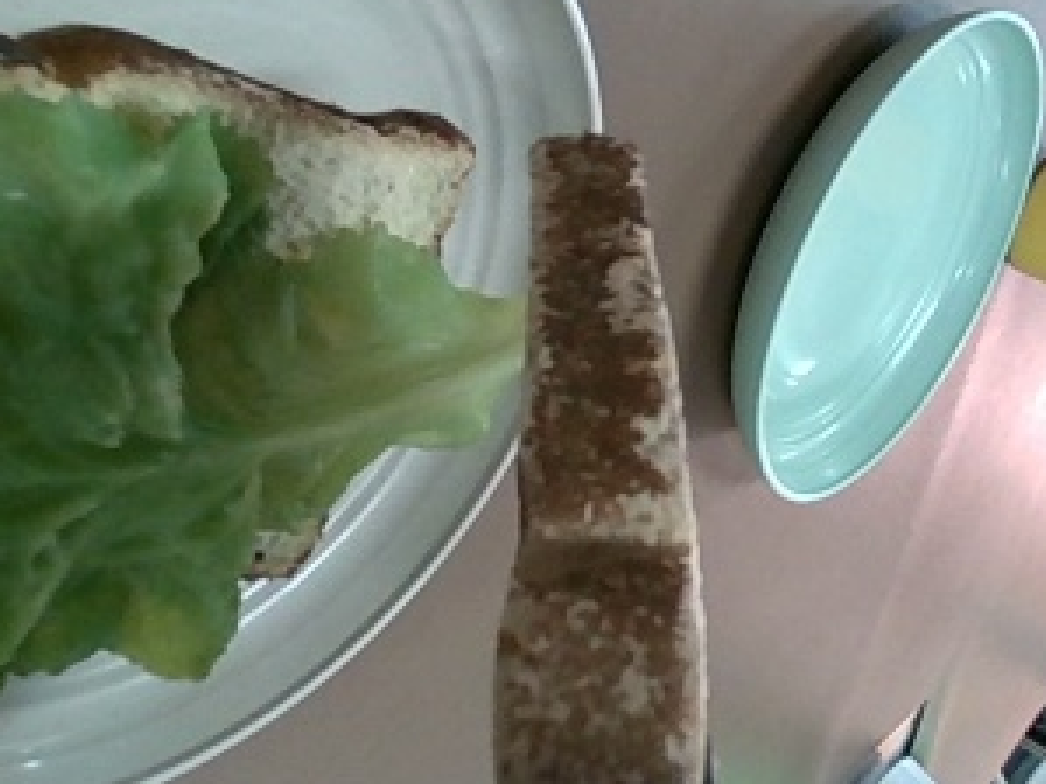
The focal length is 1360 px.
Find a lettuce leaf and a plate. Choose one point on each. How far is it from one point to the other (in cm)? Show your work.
Lettuce leaf: pixel (5, 386), depth ≈ 19.8 cm
Plate: pixel (890, 229), depth ≈ 54.0 cm
Gap across the image ≈ 18.0 cm
Depth gap = 54.0 - 19.8 = 34.2 cm
Total distance = √(gap across the image² + depth gap²) = √(18.0² + 34.2²) = 38.6 cm
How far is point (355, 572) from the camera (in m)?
0.32
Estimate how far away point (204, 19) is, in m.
0.24
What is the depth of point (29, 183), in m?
0.20
